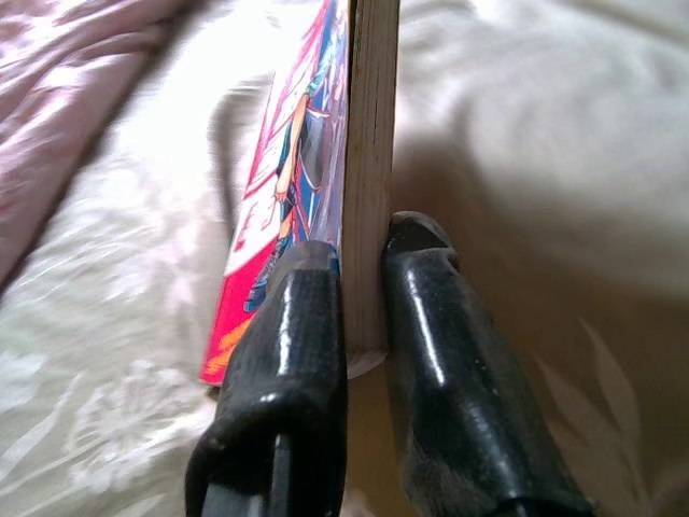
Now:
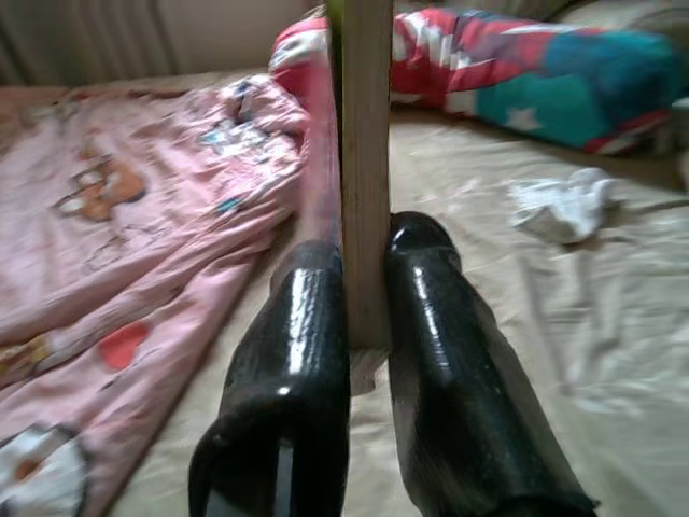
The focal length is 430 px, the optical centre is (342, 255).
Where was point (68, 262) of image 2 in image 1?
out of view
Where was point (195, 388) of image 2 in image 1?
[81, 180]
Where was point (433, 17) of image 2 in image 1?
out of view
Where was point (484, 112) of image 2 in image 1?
out of view
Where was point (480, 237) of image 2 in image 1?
out of view
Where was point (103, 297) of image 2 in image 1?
out of view
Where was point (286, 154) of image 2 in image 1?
out of view
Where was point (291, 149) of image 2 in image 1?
out of view
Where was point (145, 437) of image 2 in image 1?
[9, 238]
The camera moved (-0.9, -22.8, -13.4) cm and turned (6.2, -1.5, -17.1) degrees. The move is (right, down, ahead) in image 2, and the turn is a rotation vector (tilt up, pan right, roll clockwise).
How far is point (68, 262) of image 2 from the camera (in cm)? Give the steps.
Same point in image 1: out of view, so can't triangulate
Depth ≈ 64.5 cm
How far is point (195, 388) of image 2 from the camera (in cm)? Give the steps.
Same point in image 1: (81, 180)
Lens distortion: small
Without the rotation = (81, 180) rotated by (-6.2, 1.5, 17.1) degrees = (127, 159)
Shift in y = 159 − 388 = -229 px
Pixels from centre = 159 − 255 = -96 px
Depth = (focal length × move down − pixels from centre × move ahead) ÷ shift = (430 × (-22.8) − (-96) × (-13.4)) ÷ (-229) = (-9804 − 1286.4) ÷ (-229) = -11090.4 ÷ (-229) = 48.4 cm
